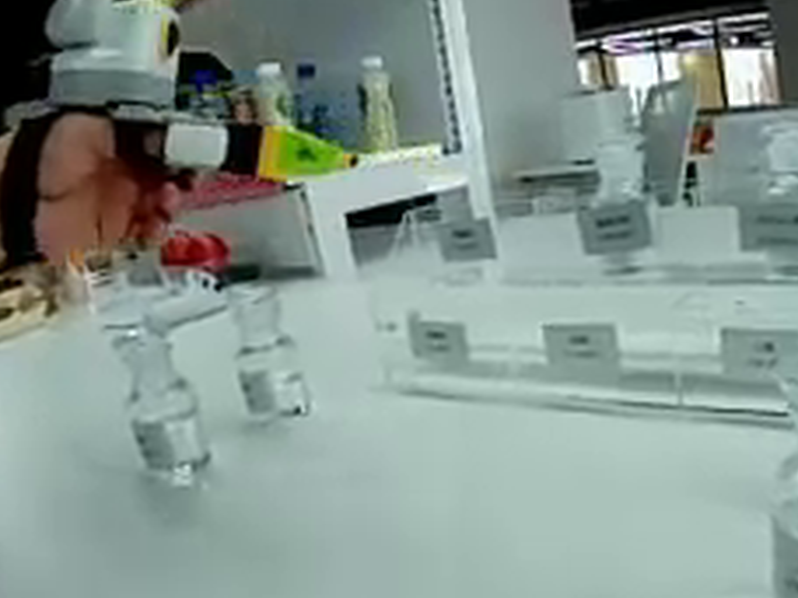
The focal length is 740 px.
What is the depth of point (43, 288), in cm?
123.0
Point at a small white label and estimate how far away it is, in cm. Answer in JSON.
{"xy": [754, 354], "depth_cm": 37.8}
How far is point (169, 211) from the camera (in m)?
0.410
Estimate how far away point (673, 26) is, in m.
5.238
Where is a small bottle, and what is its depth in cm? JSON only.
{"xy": [271, 382], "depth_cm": 48.0}
